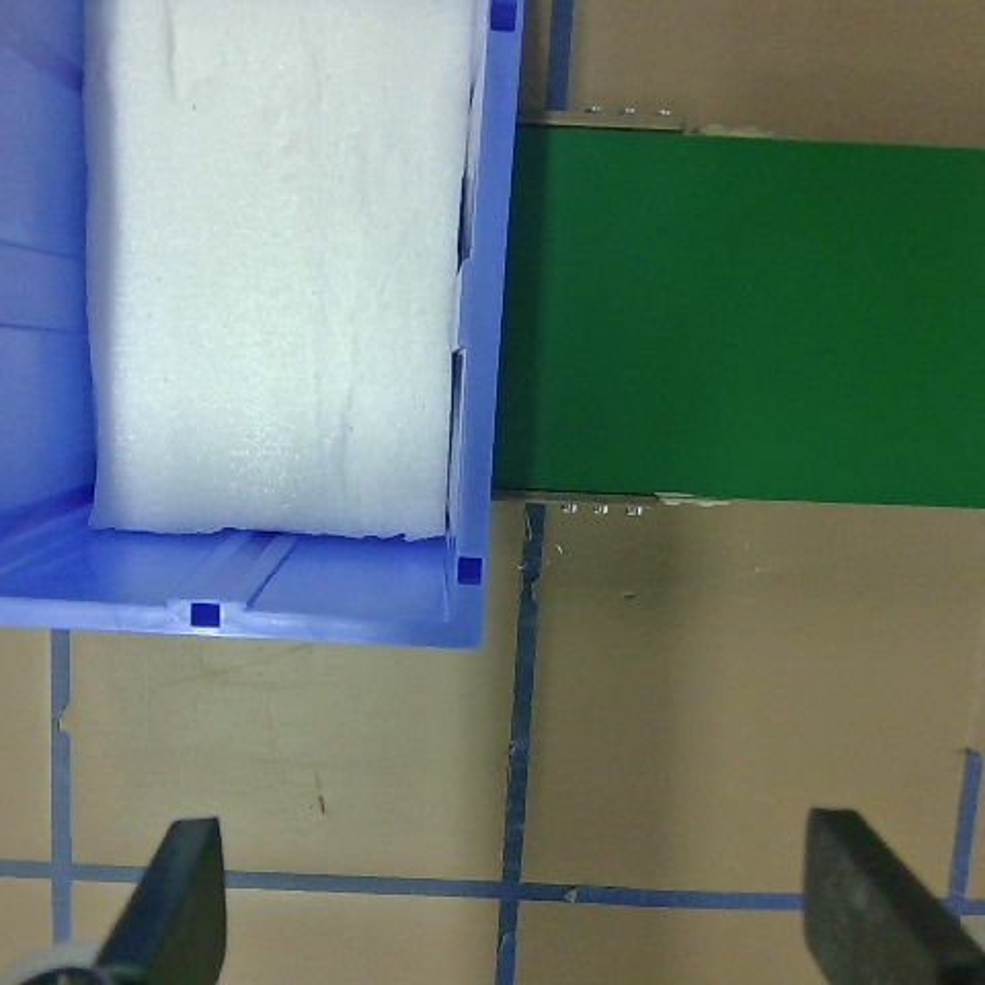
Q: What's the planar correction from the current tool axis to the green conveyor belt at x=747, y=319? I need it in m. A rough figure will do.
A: In the gripper's own frame, pointing the fingers straight at the green conveyor belt at x=747, y=319 calls for a shift of 0.12 m right and 0.10 m up.
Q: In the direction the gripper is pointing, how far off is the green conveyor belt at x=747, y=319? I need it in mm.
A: 250 mm in the pointing direction.
